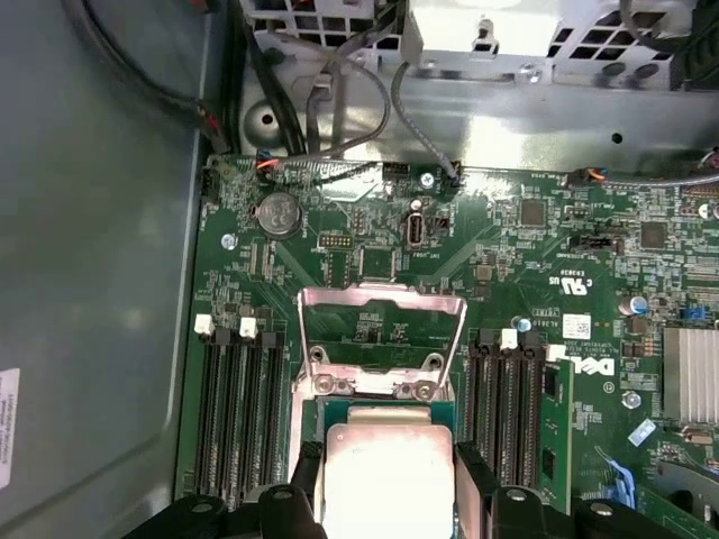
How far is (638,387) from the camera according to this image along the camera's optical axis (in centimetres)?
20.7

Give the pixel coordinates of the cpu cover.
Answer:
(382,297)

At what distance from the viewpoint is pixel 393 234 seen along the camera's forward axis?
0.22 metres

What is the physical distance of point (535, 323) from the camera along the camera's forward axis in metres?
0.21

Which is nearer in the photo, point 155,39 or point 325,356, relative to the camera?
point 155,39

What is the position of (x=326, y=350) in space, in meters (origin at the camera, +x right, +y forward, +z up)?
(-0.015, 0.212, -0.036)

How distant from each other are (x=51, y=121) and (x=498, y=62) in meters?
0.13

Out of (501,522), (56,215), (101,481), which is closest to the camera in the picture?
(501,522)

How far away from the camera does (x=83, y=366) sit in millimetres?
139

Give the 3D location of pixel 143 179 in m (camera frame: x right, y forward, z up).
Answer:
(-0.082, 0.170, 0.037)

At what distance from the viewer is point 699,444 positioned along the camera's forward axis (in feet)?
0.66

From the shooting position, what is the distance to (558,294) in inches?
8.32

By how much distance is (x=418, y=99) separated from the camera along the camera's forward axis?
23.5 centimetres

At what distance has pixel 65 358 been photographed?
0.429 feet

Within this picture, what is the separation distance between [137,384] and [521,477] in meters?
0.17

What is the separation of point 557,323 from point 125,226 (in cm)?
19.0

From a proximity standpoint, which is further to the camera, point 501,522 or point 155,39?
point 155,39

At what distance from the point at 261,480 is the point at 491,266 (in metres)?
0.15
